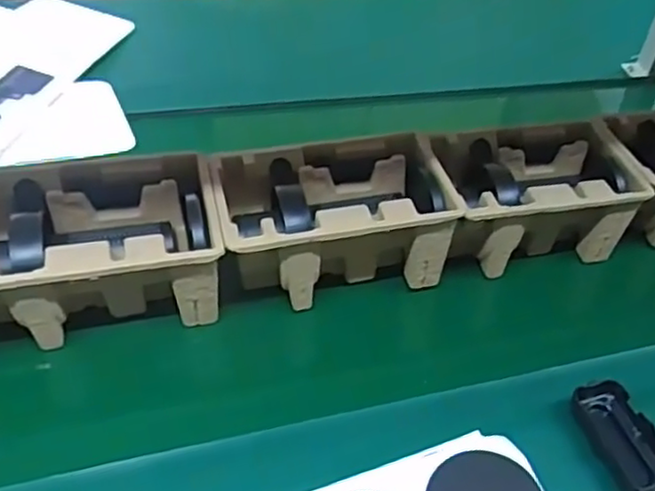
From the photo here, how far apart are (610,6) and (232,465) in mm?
946

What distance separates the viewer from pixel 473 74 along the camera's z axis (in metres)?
1.34

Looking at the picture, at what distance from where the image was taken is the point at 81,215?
0.64 meters

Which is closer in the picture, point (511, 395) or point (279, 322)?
point (511, 395)

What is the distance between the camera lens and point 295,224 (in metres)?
0.62

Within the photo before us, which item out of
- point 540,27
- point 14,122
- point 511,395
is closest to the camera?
point 511,395

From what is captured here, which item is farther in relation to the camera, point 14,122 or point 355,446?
point 14,122

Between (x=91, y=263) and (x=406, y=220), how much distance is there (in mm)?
270

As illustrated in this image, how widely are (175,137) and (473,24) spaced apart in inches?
38.91

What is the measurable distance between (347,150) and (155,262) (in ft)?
0.78

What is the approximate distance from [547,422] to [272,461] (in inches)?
10.98

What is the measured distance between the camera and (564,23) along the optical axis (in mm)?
1177

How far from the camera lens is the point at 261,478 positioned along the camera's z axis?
2.185ft

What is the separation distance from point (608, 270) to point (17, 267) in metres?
0.63

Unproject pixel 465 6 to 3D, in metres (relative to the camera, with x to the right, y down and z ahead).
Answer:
(0.270, -0.461, 1.306)

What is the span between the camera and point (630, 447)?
55.4 centimetres

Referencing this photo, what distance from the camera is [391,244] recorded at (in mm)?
682

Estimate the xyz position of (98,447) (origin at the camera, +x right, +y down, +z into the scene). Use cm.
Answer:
(-22.9, 20.5, 68.8)

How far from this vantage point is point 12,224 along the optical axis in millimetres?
598

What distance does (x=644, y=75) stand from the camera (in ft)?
3.55

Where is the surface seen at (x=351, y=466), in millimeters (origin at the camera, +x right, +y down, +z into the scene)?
(24, 222, 652)

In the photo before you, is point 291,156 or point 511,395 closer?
point 511,395

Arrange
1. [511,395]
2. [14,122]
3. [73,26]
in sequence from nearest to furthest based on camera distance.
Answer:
[511,395] < [14,122] < [73,26]
